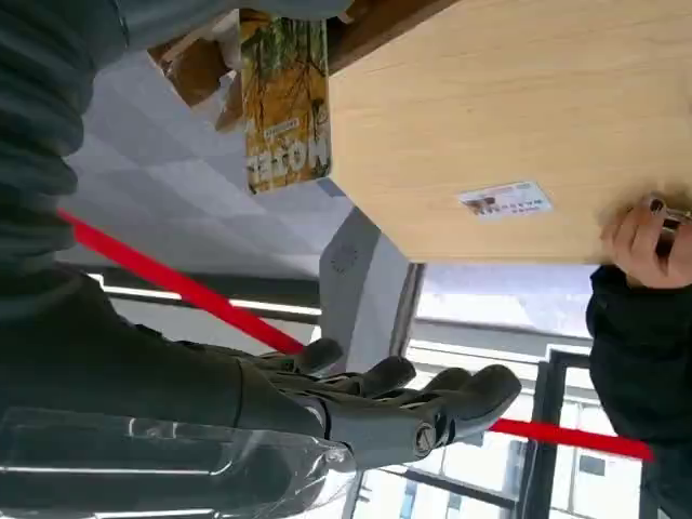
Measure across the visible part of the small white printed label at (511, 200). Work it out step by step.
Real span ≈ 8.3 cm
Endpoints: (467, 207), (546, 195)
Span in the image = √((546 − 467)² + (207 − 195)²) = 80 px
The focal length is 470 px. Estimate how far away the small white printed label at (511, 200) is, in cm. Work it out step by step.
Depth = focal length × real span ÷ span in the image = 470 × 8.3 ÷ 80 = 48.8 cm
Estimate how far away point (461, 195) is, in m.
0.478
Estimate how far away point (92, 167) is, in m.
2.644
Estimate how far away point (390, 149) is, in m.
0.439
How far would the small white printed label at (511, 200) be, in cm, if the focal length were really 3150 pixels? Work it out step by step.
Depth = focal length × real span ÷ span in the image = 3150 × 8.3 ÷ 80 = 326.8 cm
